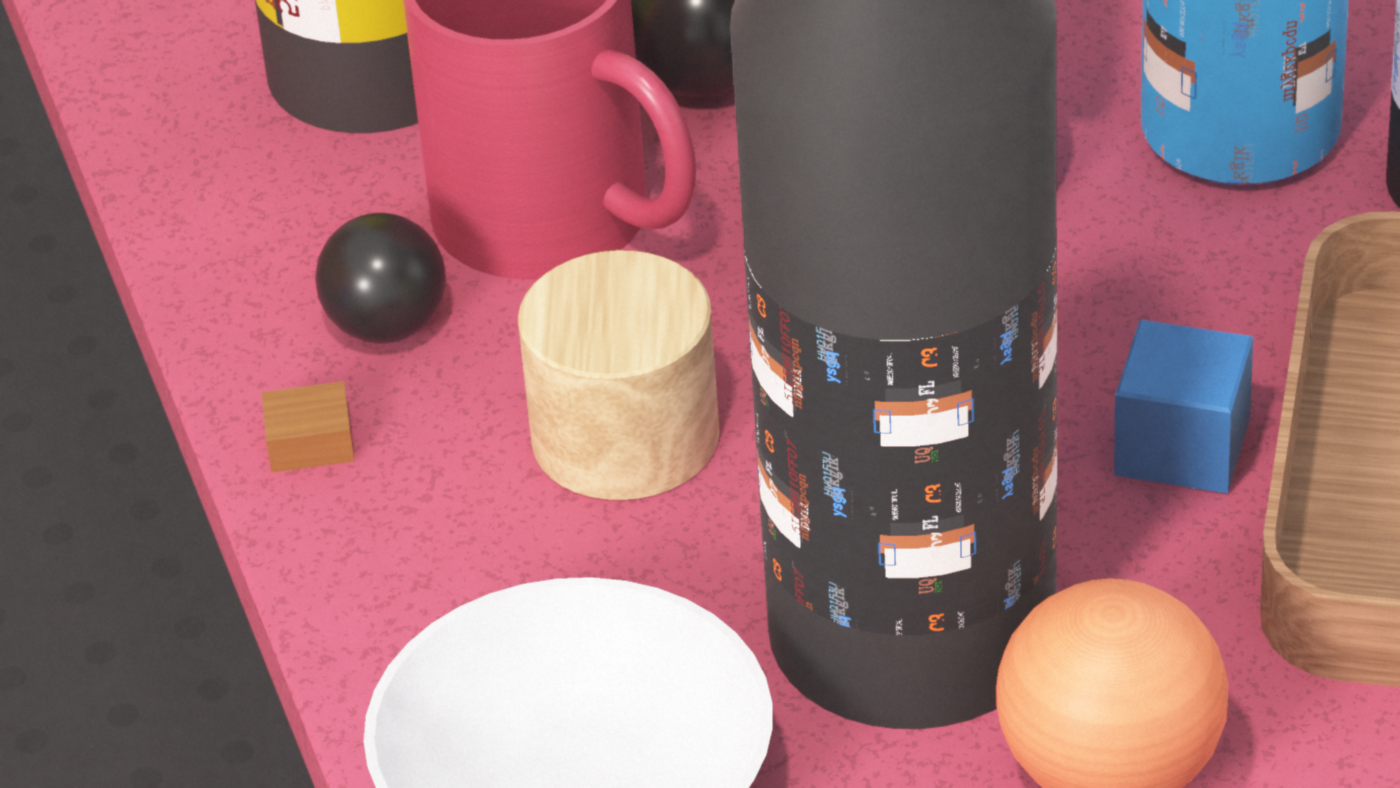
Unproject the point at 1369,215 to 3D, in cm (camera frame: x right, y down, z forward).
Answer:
(21.6, -5.8, 142.9)

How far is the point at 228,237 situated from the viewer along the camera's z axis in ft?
4.934

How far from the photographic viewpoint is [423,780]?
1296 millimetres

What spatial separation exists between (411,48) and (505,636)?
223mm

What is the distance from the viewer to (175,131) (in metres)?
1.548

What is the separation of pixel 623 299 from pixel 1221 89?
0.221 meters

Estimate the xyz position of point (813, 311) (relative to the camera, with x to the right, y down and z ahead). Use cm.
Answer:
(3.1, -2.3, 121.7)

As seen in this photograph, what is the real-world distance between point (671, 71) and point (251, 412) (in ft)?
0.642

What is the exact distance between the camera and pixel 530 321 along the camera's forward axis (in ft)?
4.533

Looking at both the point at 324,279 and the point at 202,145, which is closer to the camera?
the point at 324,279

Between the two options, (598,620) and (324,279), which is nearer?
(598,620)

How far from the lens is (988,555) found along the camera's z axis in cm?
127.7

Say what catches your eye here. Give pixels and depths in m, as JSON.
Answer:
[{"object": "mug", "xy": [539, 131], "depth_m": 1.437}]

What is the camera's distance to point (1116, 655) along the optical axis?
1247 millimetres

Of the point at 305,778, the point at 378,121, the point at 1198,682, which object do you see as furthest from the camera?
the point at 305,778

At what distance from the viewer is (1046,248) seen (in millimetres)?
1226

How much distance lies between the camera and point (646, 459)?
1386 mm

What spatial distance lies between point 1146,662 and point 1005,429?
0.251 ft
